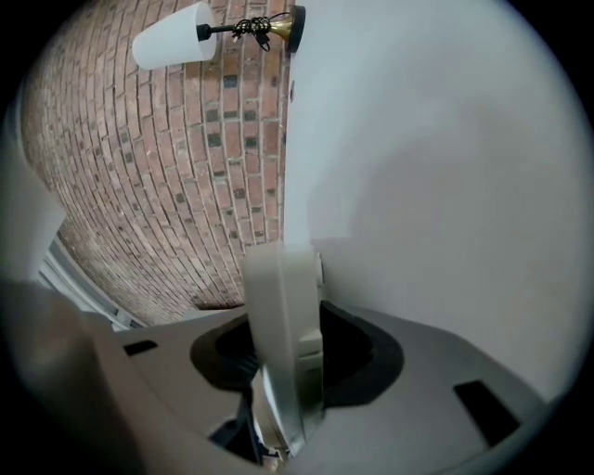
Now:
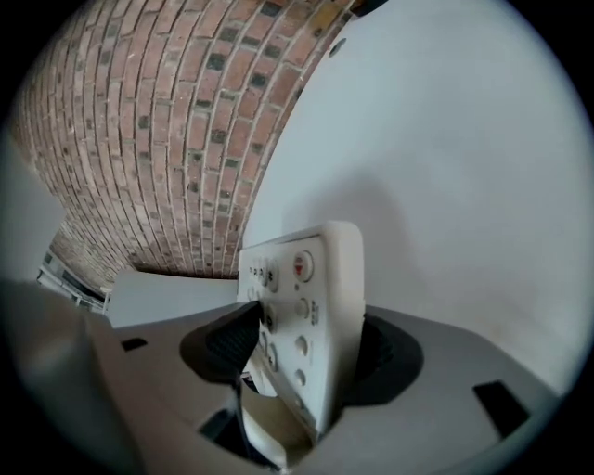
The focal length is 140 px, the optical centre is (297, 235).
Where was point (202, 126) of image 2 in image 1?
[225, 190]
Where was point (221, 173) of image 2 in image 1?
[251, 219]
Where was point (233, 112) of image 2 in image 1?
[243, 173]
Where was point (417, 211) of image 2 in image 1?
[356, 224]
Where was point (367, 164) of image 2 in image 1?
[329, 196]
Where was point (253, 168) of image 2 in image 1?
[274, 207]
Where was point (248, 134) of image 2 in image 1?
[260, 185]
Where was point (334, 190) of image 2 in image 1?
[320, 218]
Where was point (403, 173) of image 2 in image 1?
[345, 199]
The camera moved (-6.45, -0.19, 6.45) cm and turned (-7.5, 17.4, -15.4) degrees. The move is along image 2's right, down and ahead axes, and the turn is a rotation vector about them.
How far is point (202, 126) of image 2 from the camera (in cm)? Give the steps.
Match in image 1: (225, 190)
Lens distortion: too large to triangulate
Estimated depth ≈ 27.4 cm
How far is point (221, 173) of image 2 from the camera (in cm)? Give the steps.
Match in image 1: (251, 219)
Lens distortion: too large to triangulate
Estimated depth ≈ 39.6 cm
